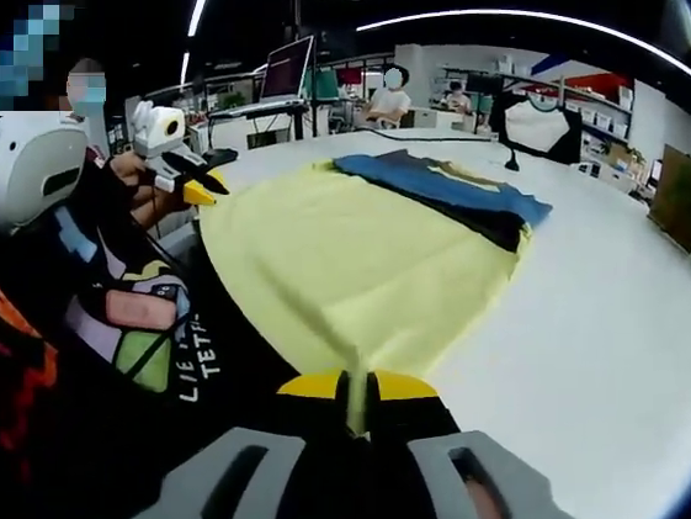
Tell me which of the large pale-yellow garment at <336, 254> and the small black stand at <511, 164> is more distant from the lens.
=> The small black stand, it's more distant.
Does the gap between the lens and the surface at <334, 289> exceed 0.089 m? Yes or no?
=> yes
